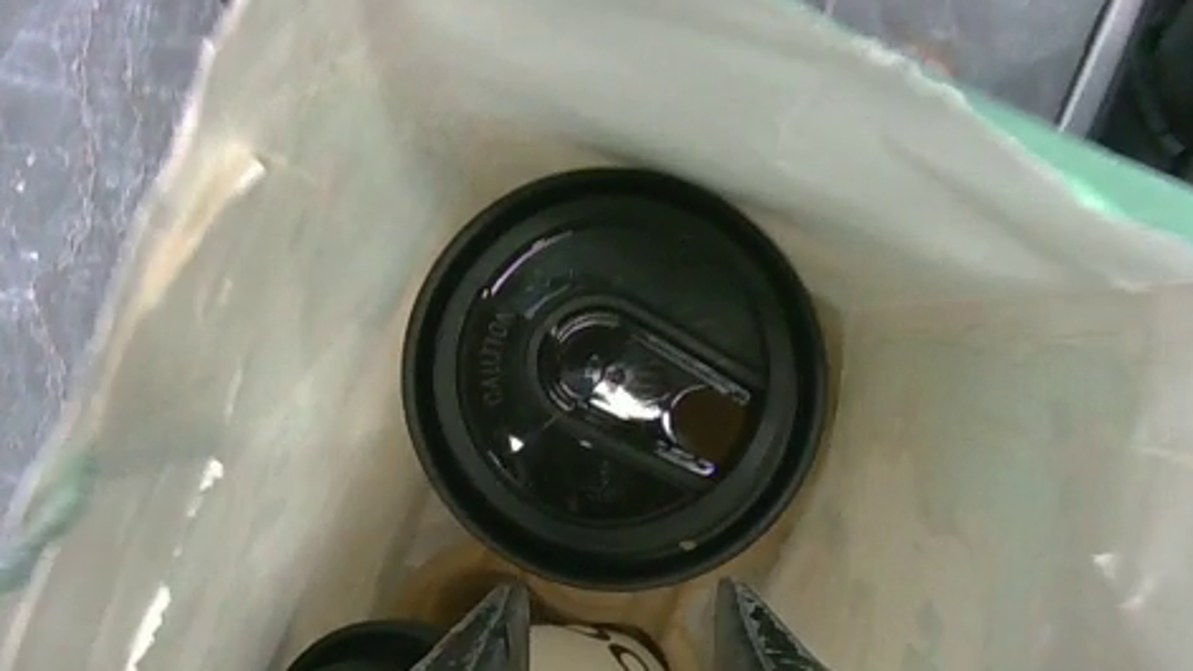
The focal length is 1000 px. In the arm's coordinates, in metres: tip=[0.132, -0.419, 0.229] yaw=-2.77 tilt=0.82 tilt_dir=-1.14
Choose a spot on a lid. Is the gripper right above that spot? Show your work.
Lid: pixel (614, 355)
Where the gripper would land: (642, 558)
Error right in the picture ~ -0.004 m
Error up in the picture ~ 0.041 m
Picture right, in the arm's axes = (cos(yaw), sin(yaw)) = (cos(-2.77), sin(-2.77)) = (-0.932, -0.363)
Picture up, in the arm's axes = (-sin(yaw), cos(yaw)) = (0.363, -0.932)
Move = error right * picture right + error up * picture up = -0.004 * (-0.932, -0.363) + 0.041 * (0.363, -0.932) = (0.019, -0.037) m
New position = tip + move = (0.132, -0.419) + (0.019, -0.037) = (0.151, -0.456) m
Length of the move = sqrt(0.019**2 + (-0.037)**2) = 0.042 m
Lined up (within 0.02 m)? 0.042 >= 0.02, so no
